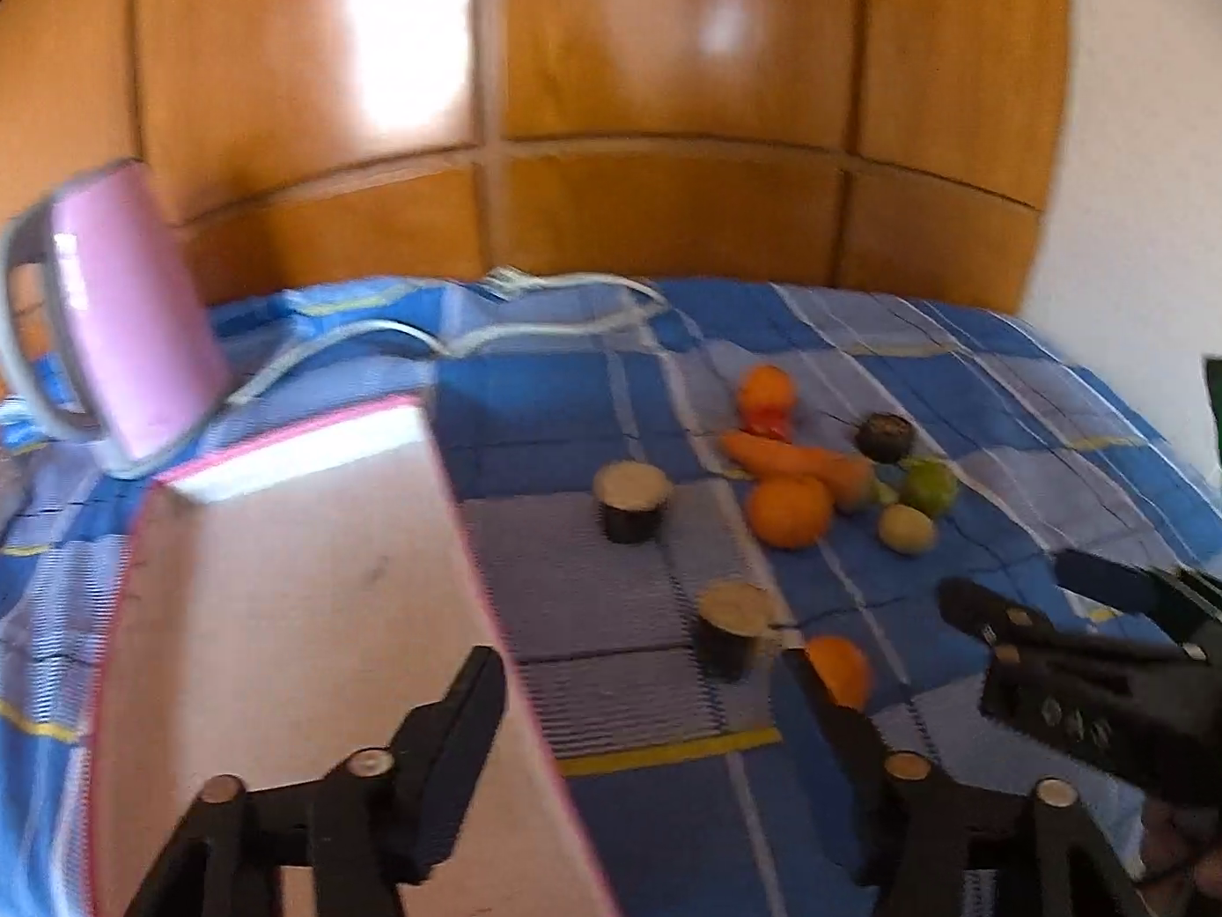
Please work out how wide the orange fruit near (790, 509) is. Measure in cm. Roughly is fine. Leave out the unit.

4

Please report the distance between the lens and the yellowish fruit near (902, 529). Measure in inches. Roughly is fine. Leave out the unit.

10

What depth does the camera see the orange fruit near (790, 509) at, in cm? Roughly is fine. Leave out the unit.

25

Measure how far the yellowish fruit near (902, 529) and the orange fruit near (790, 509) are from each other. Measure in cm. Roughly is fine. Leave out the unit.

6

